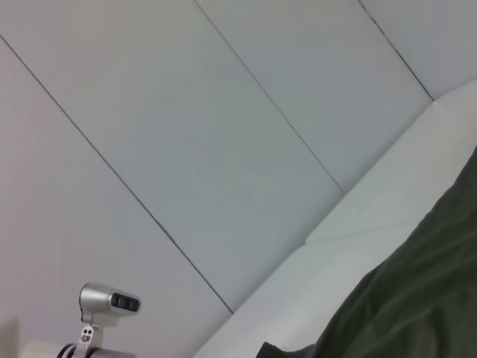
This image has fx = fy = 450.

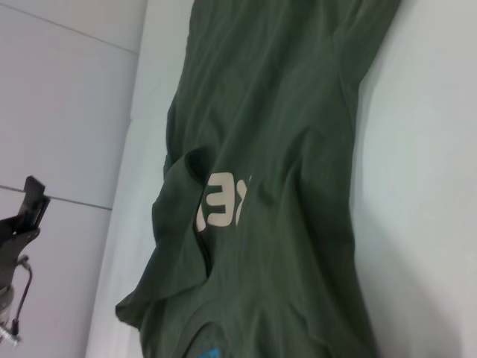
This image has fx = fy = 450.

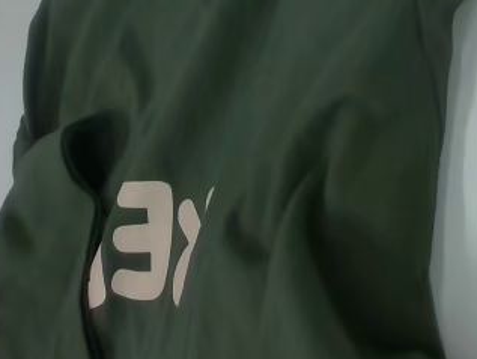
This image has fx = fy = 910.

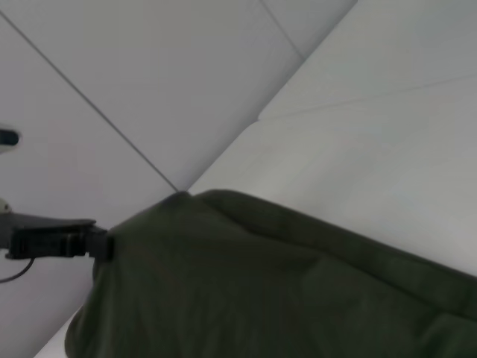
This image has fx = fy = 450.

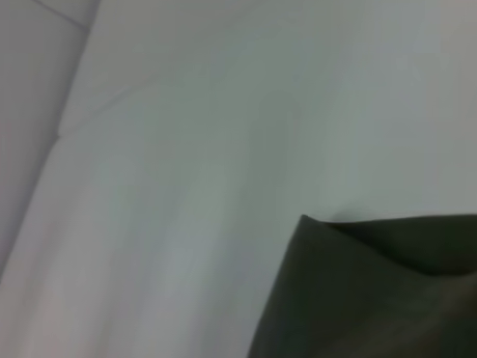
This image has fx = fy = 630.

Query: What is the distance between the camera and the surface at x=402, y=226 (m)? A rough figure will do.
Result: Somewhere near 0.28 metres.
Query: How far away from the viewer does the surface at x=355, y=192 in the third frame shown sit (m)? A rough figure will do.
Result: It's 0.29 metres away.
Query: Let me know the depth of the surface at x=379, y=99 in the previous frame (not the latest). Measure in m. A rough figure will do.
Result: 0.56 metres from the camera.
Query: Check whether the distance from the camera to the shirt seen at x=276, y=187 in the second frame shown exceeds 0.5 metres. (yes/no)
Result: no
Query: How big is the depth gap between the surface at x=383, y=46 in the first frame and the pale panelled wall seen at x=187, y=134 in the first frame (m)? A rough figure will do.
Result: Depth difference is 0.24 metres.
